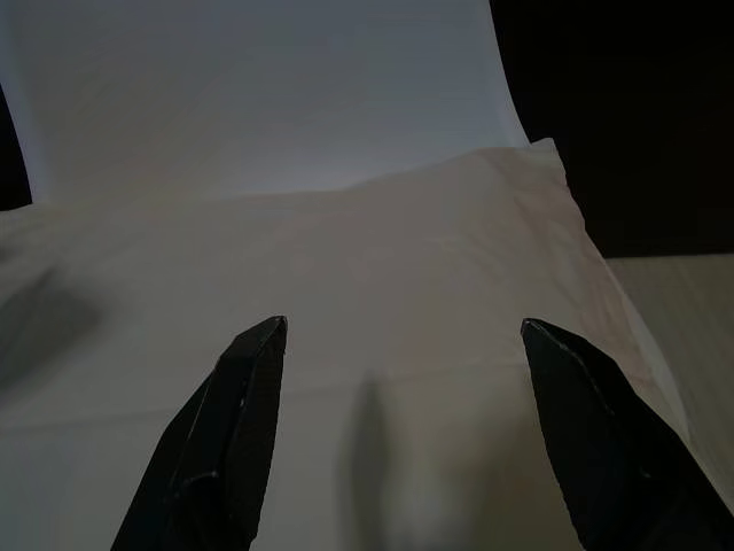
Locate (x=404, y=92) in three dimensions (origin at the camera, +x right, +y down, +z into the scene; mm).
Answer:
(28, -136, 355)

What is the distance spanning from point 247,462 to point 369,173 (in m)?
0.31

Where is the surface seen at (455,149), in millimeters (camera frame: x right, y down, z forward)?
(70, -95, 366)

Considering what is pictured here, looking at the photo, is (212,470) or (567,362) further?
(567,362)

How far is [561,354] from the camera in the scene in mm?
93

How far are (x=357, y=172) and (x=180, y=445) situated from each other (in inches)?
12.54

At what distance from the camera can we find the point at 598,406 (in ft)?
0.26

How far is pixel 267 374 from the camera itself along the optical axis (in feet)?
0.30

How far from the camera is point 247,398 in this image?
0.259 ft

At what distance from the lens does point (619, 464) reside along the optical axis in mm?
71

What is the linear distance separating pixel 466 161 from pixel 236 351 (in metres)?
0.30

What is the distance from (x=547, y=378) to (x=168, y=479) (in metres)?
0.07

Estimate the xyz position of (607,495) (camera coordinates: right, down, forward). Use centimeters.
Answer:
(3.9, 3.6, 7.4)

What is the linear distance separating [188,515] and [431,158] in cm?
33.4

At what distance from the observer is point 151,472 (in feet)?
0.23

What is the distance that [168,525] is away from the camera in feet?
0.21

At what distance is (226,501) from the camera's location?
0.224 ft

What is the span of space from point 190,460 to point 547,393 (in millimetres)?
72

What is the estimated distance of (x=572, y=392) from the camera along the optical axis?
0.09m
